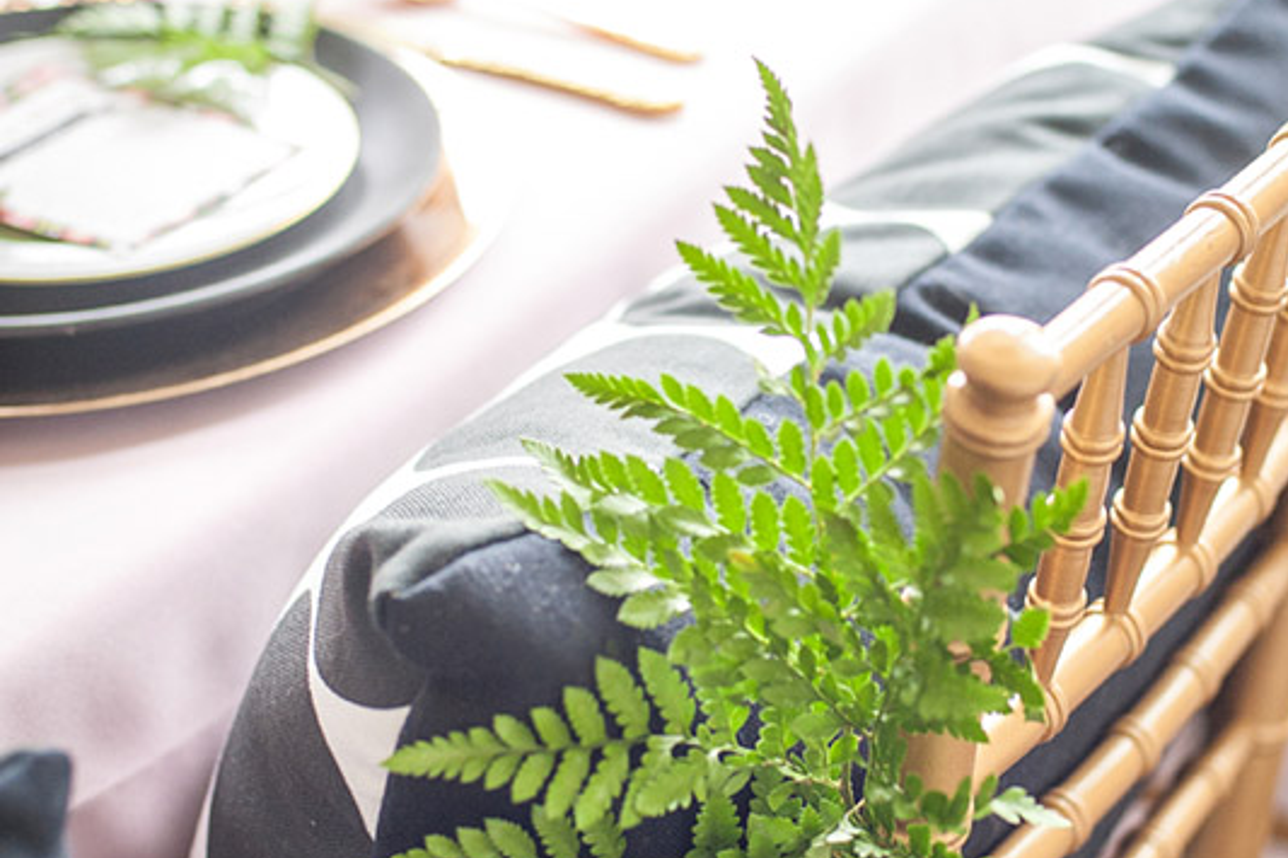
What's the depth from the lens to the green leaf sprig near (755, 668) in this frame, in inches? About 38.5 inches.
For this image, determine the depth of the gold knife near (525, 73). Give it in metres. About 1.379 metres.
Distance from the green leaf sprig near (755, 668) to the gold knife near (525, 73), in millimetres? About 474 millimetres.
